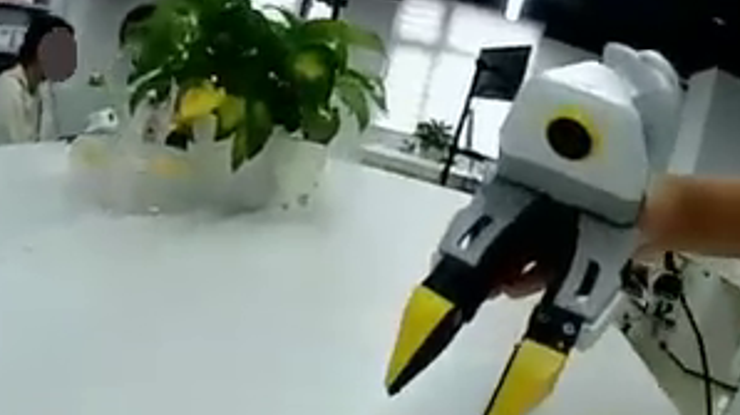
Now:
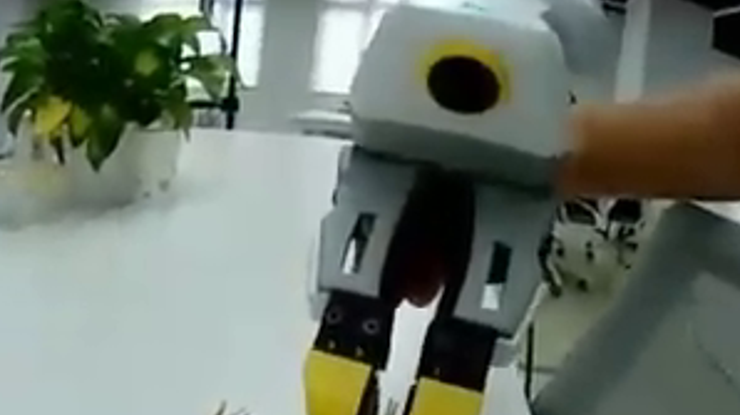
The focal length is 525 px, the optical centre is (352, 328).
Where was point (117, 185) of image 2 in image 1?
[249, 189]
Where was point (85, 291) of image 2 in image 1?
[262, 310]
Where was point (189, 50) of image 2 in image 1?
[348, 65]
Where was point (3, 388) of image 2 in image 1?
out of view
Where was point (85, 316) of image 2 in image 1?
[280, 342]
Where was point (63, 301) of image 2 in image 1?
[241, 318]
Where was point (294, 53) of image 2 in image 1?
hidden
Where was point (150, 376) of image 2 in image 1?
out of view
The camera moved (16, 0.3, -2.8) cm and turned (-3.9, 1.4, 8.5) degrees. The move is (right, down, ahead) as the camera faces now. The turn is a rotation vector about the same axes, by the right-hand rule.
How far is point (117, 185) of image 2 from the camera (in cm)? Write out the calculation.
Match in image 1: (249, 189)
Lens distortion: too large to triangulate
Estimated depth ≈ 68.9 cm
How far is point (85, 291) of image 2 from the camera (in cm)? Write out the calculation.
Match in image 1: (262, 310)
Lens distortion: too large to triangulate
Estimated depth ≈ 43.6 cm
